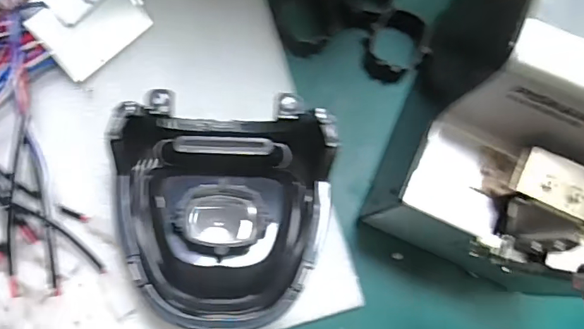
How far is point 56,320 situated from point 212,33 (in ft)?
0.743

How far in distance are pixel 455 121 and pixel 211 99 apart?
164 millimetres

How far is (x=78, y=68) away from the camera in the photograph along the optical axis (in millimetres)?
315

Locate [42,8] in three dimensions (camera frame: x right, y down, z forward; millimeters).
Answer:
(-163, -102, 301)

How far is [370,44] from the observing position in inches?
14.47

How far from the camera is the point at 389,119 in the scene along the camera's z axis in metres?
0.367

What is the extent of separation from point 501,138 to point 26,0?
29.5 centimetres

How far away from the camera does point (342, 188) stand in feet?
1.155

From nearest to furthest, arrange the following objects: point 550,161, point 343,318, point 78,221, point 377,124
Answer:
point 550,161 → point 78,221 → point 343,318 → point 377,124

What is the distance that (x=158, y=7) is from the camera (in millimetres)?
347

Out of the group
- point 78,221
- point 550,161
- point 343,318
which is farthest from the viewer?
point 343,318

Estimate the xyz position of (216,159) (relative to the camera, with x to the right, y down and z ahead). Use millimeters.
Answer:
(-50, -3, 309)

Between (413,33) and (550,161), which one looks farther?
(413,33)

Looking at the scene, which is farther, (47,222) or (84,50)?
(84,50)

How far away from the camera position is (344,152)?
36.0 cm

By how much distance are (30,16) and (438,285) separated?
327 mm

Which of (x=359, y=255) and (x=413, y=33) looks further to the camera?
(x=413, y=33)

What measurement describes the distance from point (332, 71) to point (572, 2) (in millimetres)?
169

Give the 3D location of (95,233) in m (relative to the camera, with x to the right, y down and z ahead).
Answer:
(-0.129, 0.045, 0.296)

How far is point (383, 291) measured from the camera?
1.111ft

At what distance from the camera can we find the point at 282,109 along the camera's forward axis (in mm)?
298

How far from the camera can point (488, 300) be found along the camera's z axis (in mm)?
339

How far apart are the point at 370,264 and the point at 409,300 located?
0.038m
